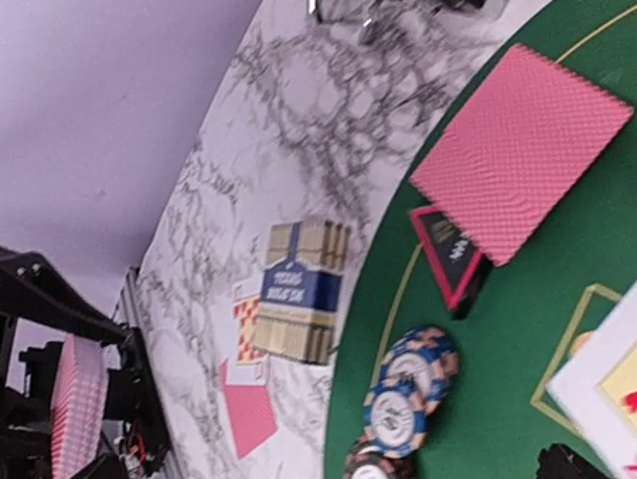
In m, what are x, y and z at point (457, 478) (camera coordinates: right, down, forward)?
(0.065, 0.112, 0.204)

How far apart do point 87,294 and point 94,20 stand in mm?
406

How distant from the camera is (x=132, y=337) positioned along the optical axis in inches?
23.25

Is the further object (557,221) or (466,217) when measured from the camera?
(466,217)

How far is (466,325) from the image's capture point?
22.4 cm

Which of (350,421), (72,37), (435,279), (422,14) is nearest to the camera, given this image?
(435,279)

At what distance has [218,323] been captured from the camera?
0.426m

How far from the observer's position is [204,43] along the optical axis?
0.570 meters

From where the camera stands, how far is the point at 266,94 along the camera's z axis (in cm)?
46.0

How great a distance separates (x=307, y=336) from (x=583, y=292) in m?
0.164

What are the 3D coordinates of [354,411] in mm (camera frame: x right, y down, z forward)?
(20, 99, 268)

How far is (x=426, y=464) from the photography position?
0.220m

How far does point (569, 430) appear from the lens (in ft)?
0.553

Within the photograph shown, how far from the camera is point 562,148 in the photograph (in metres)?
0.193

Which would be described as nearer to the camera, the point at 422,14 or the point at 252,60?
the point at 422,14

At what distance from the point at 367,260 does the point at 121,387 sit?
379 mm

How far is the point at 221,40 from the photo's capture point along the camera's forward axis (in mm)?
576

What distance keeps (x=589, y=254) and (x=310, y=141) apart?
0.795ft

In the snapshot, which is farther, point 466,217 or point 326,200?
point 326,200

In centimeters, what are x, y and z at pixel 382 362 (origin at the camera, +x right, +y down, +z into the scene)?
(3.2, 6.2, 24.1)

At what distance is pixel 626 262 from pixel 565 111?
0.075 meters

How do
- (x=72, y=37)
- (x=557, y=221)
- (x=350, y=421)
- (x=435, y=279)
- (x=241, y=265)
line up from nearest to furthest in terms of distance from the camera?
(x=557, y=221)
(x=435, y=279)
(x=350, y=421)
(x=241, y=265)
(x=72, y=37)

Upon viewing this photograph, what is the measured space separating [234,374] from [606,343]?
29.3cm
